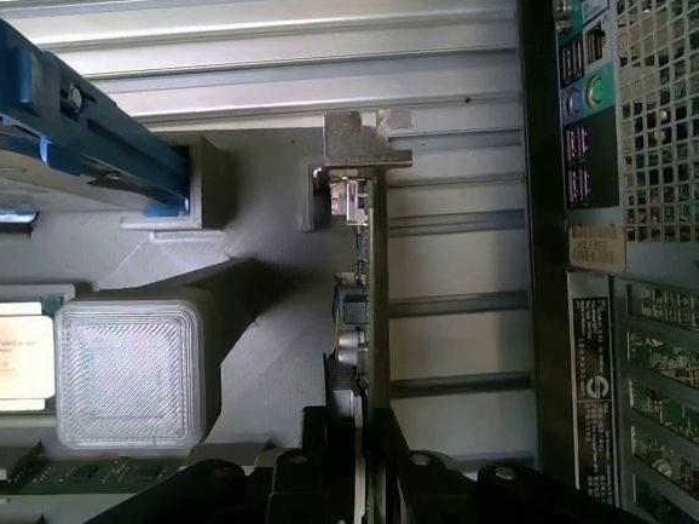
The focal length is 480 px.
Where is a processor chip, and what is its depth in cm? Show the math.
Position in the image: (6, 349)
Endpoints: (7, 315), (10, 400)
Apparent size = sqrt((10 - 7)**2 + (400 - 315)**2) = 85 px
True size ~ 3.8 cm
Depth = focal length * true size / apparent size = 480 * 3.8 / 85 = 21.5 cm
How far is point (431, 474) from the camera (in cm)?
9.8
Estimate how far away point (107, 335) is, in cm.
8.5
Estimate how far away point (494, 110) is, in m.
0.224
